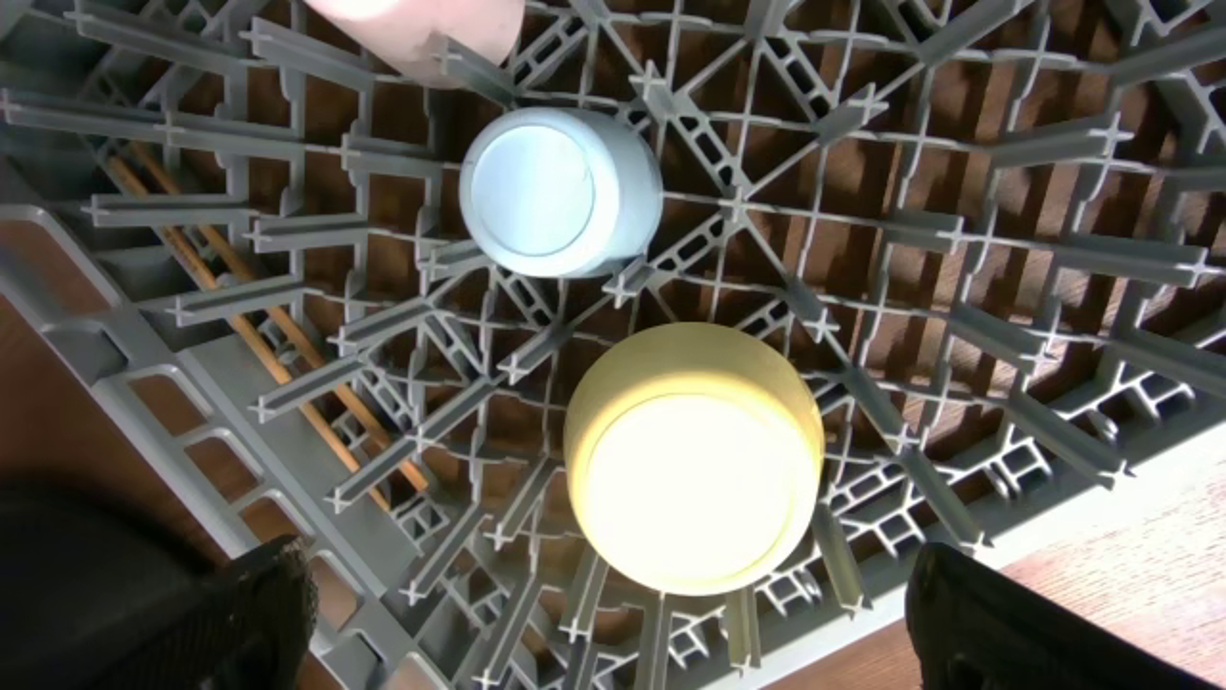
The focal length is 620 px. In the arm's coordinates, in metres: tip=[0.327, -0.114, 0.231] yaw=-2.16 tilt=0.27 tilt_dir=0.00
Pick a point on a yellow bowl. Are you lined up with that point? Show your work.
Yellow bowl: at (696, 439)
Going straight down, the gripper lands at: (669, 347)
Error right in the picture ≈ 0.013 m
Error up in the picture ≈ -0.031 m
Picture right, in the arm's axes = (cos(yaw), sin(yaw)) = (cos(-2.16), sin(-2.16)) = (-0.556, -0.831)
Picture up, in the arm's axes = (-sin(yaw), cos(yaw)) = (0.831, -0.556)
Move = error right × picture right + error up × picture up = 0.013 × (-0.556, -0.831) + (-0.031) × (0.831, -0.556) = (-0.033, 0.006) m
New position = tip + move = (0.327, -0.114) + (-0.033, 0.006) = (0.294, -0.108) m
Length of the move = √((-0.033)² + 0.006²) = 0.034 m
Lined up (within 0.02 m)? 0.034 ≥ 0.02, so no
